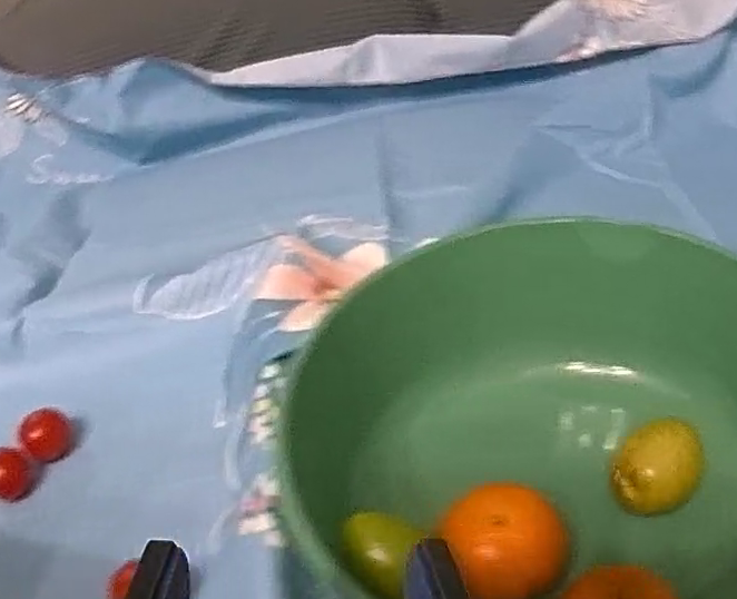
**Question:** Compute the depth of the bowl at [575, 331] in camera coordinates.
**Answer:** 30.2 centimetres.

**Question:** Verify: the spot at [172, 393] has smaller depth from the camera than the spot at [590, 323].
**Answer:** No.

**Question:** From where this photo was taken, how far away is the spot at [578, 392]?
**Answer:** 29.7 centimetres.

